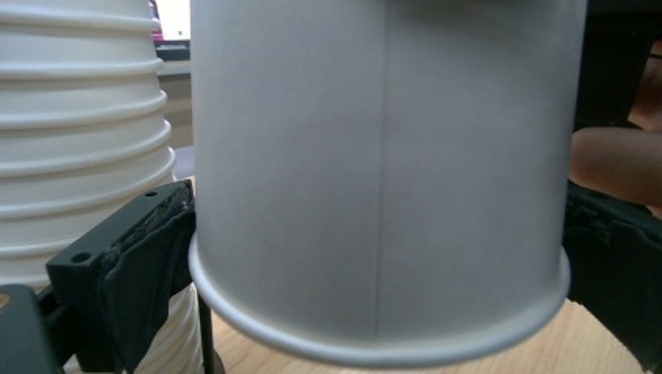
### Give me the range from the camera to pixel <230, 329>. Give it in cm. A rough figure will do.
Close to 27 cm.

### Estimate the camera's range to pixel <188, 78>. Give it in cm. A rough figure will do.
Close to 162 cm.

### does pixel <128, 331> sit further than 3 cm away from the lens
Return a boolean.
true

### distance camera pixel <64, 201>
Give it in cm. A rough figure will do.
Depth: 11 cm.

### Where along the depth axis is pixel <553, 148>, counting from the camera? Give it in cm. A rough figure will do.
Approximately 6 cm.

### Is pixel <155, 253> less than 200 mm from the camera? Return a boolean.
true

